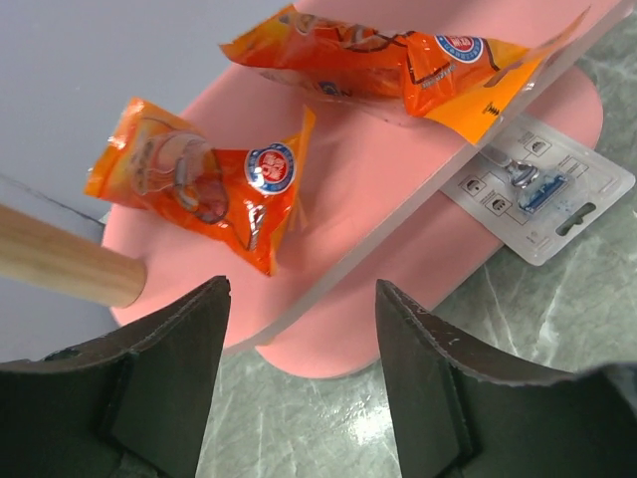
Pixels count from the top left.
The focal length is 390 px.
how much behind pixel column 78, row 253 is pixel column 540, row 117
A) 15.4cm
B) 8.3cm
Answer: A)
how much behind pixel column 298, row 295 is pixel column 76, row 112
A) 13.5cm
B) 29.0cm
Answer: B)
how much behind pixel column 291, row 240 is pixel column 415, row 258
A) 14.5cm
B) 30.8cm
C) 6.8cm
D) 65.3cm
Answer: A)
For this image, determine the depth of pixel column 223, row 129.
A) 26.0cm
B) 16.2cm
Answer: A)
